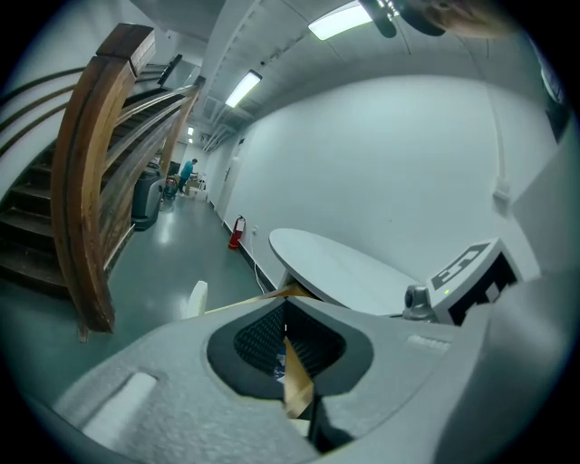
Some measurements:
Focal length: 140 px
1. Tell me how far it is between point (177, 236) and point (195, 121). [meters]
I'd say 3.884 meters.
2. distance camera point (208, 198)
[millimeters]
Roughly 4091 millimeters.
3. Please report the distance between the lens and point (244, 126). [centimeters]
273.2 centimeters or so.
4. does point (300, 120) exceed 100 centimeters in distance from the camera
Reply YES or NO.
YES.
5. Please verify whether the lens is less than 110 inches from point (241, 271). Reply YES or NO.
YES.
